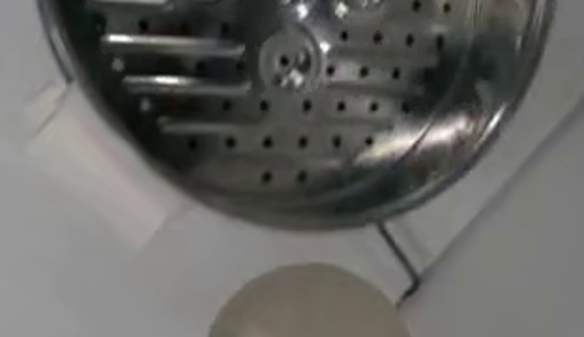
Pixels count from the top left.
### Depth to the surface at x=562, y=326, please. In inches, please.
roughly 25.6 in

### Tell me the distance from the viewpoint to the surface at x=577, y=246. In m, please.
roughly 0.641 m

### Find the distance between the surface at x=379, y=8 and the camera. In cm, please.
roughly 41.1 cm

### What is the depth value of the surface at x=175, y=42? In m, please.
roughly 0.373 m

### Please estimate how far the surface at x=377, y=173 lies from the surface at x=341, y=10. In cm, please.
roughly 10.7 cm

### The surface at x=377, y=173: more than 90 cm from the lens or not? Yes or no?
no

